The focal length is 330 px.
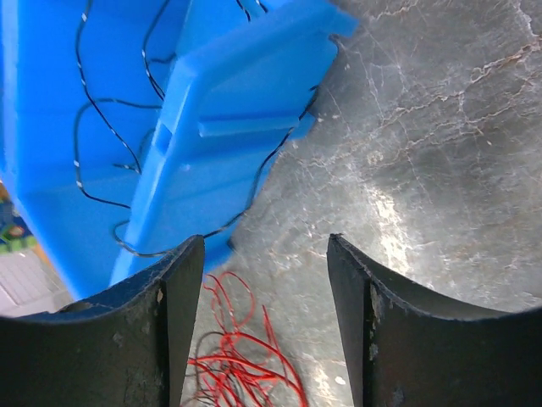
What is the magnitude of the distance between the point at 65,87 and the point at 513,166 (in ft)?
0.90

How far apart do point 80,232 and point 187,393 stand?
0.25 m

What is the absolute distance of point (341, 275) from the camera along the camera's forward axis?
120mm

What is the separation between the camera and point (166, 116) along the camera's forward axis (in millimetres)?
124

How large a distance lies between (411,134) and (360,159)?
0.03 m

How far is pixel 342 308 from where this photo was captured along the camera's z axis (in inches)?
4.71

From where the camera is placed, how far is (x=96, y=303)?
0.259 feet

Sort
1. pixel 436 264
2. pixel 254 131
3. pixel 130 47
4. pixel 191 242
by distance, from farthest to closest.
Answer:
pixel 130 47 > pixel 436 264 > pixel 254 131 > pixel 191 242

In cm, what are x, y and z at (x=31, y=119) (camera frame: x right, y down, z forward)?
(-16.4, -5.8, 22.5)

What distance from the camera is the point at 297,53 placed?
154 mm

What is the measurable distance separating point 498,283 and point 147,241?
181 mm

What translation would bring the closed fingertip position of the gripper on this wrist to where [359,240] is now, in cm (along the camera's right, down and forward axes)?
(6.0, 0.5, 6.3)

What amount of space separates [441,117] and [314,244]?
0.11 metres

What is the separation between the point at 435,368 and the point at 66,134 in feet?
0.92

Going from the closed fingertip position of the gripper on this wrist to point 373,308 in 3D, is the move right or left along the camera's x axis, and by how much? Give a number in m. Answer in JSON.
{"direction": "right", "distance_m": 0.029}

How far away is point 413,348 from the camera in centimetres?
6.2

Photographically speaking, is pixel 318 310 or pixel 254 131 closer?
pixel 254 131

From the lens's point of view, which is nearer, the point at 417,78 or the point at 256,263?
the point at 417,78

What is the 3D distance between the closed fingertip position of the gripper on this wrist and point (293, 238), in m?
0.10

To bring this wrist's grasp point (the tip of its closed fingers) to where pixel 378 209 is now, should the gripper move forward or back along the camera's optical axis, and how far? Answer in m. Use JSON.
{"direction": "forward", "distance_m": 0.050}

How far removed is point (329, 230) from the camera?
0.22 m

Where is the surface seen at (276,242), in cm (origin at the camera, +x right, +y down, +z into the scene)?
(0.5, 3.0, 25.5)

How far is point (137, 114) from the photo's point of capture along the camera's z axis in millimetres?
283

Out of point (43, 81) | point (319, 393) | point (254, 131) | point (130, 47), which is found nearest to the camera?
point (254, 131)

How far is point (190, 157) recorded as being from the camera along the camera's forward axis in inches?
5.48

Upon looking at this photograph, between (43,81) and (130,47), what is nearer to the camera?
(43,81)

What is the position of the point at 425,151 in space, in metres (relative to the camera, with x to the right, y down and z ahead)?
(0.084, -0.028, 0.176)
